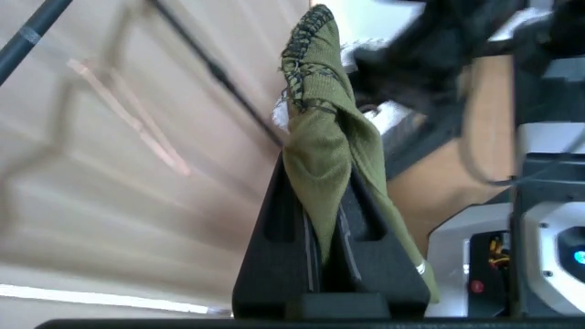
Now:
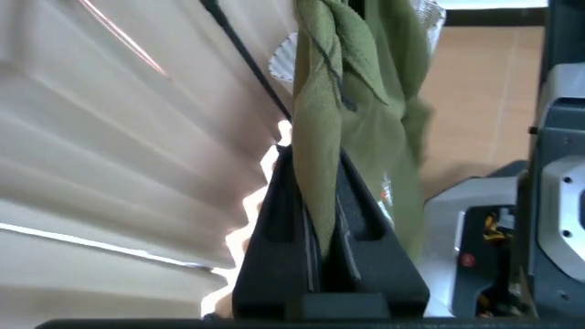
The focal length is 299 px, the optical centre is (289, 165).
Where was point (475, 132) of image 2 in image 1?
[471, 156]
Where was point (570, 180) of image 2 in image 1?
[546, 225]
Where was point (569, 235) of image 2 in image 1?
[551, 274]
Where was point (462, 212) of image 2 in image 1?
[466, 240]
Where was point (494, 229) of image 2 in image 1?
[499, 253]
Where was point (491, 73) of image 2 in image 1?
[479, 100]
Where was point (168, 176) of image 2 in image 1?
[188, 227]
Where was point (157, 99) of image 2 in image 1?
[175, 158]
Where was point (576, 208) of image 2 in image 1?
[553, 250]
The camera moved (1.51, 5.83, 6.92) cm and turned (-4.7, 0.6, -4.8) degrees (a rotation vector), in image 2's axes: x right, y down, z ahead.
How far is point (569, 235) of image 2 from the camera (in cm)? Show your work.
Match in image 1: (551, 274)
Lens distortion: small
Corrected for the turn = (551, 274) rotated by (4.7, -0.6, 4.8) degrees = (530, 267)
Shift in x = 530 − 569 = -39 px
Pixels from centre = 530 − 289 = 241 px
Depth = (focal length × move right − pixels from centre × move ahead) / shift = (299 × 1.51 − 241 × 6.92) / (-39) = (451.49 − 1667.72) / (-39) = -1216.23 / (-39) = 31.2 cm
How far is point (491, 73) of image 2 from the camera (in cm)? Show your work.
Match in image 1: (479, 100)
Lens distortion: small
Corrected for the turn = (479, 100) rotated by (4.7, -0.6, 4.8) degrees = (484, 91)
Shift in y = 91 − 73 = 18 px
Pixels from centre = 91 − 165 = -74 px
Depth = (focal length × move down − pixels from centre × move ahead) / shift = (299 × 5.83 − (-74) × 6.92) / 18 = (1743.17 − (-512.08)) / 18 = 2255.25 / 18 = 125.3 cm
